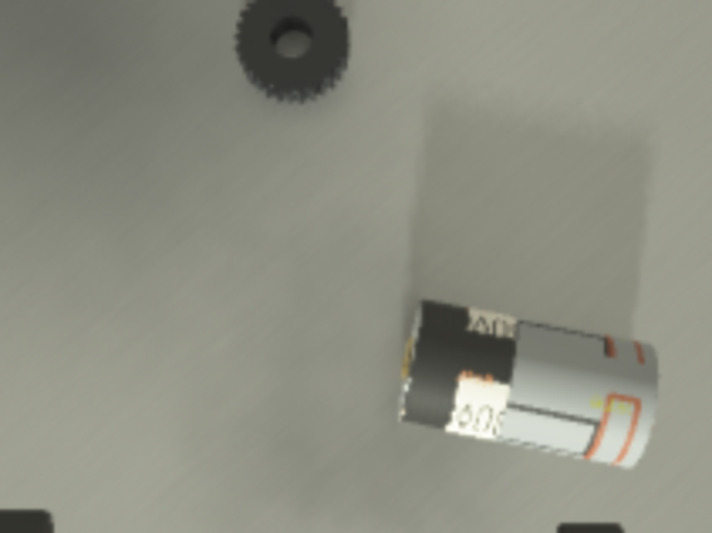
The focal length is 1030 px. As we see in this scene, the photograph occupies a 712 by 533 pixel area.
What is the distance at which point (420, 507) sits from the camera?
0.958 feet

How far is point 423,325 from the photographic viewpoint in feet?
0.87

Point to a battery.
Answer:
(528, 382)

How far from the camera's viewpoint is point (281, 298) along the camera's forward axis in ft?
0.97

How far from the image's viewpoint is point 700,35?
0.982 feet

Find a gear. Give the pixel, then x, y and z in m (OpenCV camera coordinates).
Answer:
[275,25], at (-0.023, -0.067, 0.286)
